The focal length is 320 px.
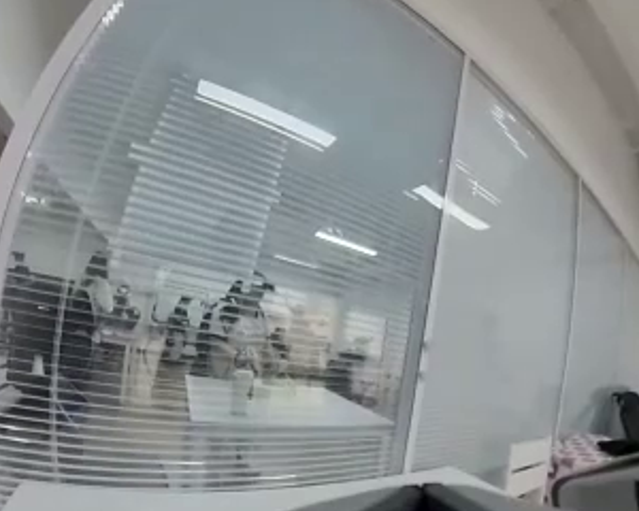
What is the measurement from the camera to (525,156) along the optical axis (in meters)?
1.249

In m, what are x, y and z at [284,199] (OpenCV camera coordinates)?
(-0.086, -0.138, 0.820)

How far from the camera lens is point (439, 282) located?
943mm

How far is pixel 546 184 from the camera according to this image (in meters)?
1.304

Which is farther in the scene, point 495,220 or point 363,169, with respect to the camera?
point 495,220

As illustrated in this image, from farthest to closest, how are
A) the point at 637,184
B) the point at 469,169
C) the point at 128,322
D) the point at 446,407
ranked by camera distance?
the point at 637,184 > the point at 469,169 > the point at 446,407 > the point at 128,322

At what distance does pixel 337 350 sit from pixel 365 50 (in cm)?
90.9

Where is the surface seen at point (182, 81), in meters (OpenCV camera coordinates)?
(-0.330, -0.408, 0.751)

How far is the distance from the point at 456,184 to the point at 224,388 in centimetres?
92.8

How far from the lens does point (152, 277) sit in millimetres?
683

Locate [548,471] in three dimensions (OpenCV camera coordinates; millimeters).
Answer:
(950, 909, 929)

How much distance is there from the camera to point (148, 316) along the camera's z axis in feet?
2.180

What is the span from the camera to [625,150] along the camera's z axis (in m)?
1.943

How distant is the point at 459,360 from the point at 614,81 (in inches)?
97.65

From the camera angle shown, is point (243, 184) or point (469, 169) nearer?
point (243, 184)

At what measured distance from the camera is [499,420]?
0.985m

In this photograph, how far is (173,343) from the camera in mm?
673

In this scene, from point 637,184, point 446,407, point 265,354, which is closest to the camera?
point 265,354

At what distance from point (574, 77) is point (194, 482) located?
268.4cm

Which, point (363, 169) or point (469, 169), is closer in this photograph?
point (363, 169)

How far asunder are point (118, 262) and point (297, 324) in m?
0.414

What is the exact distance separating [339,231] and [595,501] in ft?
2.602

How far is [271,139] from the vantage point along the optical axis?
0.826 metres
